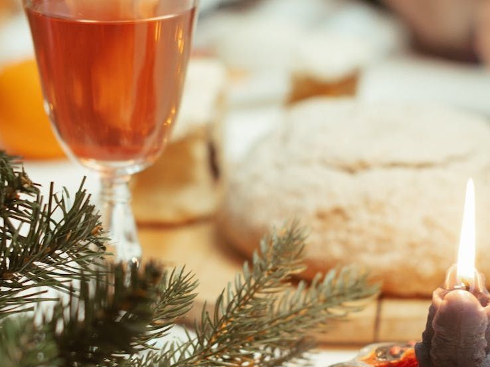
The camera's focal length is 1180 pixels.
Q: Which is further into the scene, the round loaf of bread at (393,192) or the point at (46,153)?
A) the round loaf of bread at (393,192)
B) the point at (46,153)
A: B
Q: From this vantage point, how far off is the orange fruit at (22,112)?
A) 892 mm
B) 1398 mm
A: A
Q: Which lies at the greater depth: the wooden cutting board at (381,309) or the candle flame at (467,237)?
A) the wooden cutting board
B) the candle flame
A: A
Q: Distance of the point at (116,95) from the lens?
A) 573 mm
B) 1208 mm
A: A
Q: How do the point at (81,103) and the point at (340,251) compare, which is closer to the camera?
A) the point at (340,251)
B) the point at (81,103)
A: B
